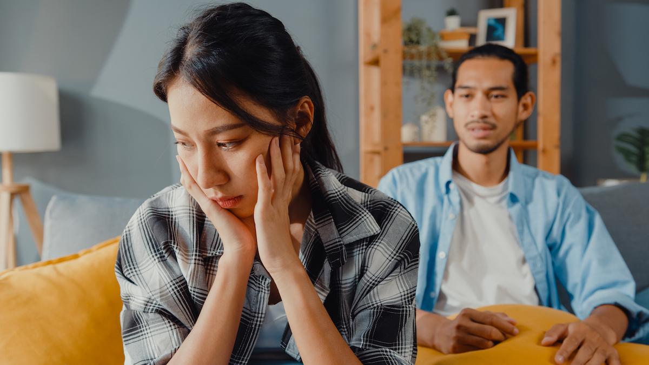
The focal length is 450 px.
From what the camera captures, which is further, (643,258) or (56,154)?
(56,154)

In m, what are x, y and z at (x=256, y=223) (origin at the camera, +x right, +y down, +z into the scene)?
(-0.13, 0.08, 0.86)

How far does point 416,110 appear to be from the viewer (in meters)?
2.97

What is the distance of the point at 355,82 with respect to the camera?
9.71 ft

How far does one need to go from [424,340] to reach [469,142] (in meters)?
0.72

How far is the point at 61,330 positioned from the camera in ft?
3.43

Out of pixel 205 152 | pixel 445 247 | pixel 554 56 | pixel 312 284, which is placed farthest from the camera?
pixel 554 56

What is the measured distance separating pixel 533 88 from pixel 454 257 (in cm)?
213

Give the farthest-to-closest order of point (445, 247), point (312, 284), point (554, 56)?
point (554, 56) → point (445, 247) → point (312, 284)

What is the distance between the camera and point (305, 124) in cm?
93

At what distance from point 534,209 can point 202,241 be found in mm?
1144

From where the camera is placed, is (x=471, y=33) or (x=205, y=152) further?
(x=471, y=33)

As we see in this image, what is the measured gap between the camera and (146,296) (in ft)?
2.88

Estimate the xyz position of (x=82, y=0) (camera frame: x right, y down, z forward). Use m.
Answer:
(-1.44, -1.08, 2.66)

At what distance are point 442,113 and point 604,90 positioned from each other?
118cm

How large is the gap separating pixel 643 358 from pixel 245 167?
3.26ft

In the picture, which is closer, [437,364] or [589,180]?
[437,364]

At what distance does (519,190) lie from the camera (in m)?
1.56

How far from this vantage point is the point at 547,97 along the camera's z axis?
2.61m

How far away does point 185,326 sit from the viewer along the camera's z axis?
90 cm

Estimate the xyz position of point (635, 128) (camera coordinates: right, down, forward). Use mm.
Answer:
(2034, -350, 2934)

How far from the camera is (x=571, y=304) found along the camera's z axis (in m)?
1.49

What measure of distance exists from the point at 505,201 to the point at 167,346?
123cm
